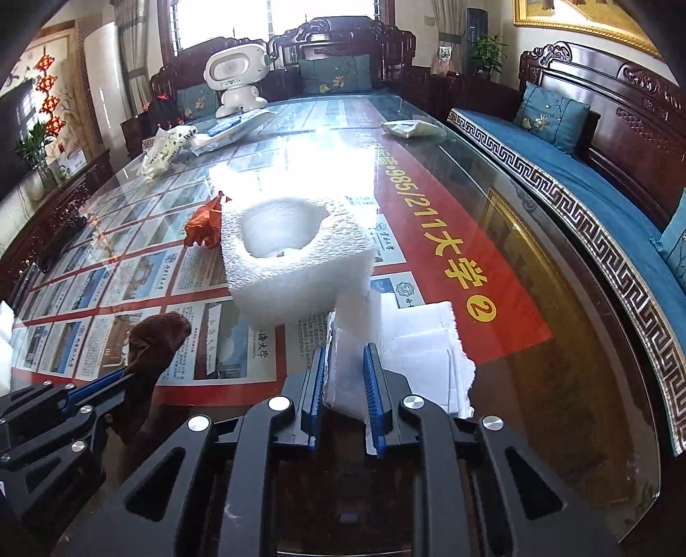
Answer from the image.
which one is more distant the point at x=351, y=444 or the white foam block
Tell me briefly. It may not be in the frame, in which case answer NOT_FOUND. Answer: Probably the white foam block.
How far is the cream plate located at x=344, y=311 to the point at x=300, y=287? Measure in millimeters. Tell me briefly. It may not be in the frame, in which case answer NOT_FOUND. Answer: NOT_FOUND
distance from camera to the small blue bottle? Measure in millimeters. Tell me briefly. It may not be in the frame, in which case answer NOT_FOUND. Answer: NOT_FOUND
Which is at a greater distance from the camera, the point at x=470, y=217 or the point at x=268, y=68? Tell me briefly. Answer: That would be the point at x=268, y=68.
